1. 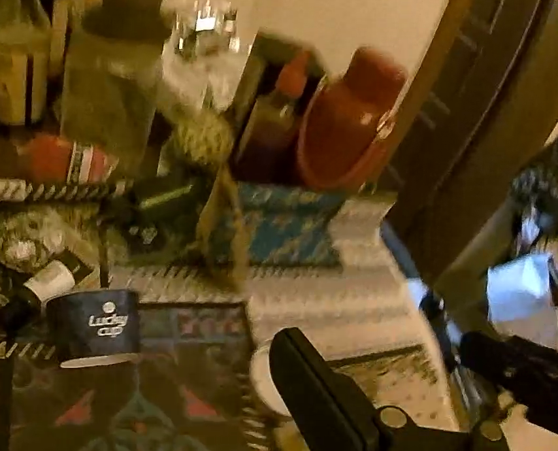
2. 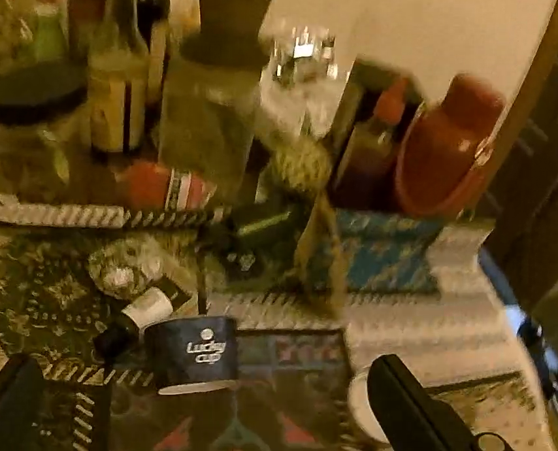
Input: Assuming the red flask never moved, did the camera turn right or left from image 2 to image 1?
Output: Right
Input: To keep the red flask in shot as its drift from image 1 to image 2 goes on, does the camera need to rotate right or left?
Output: Right
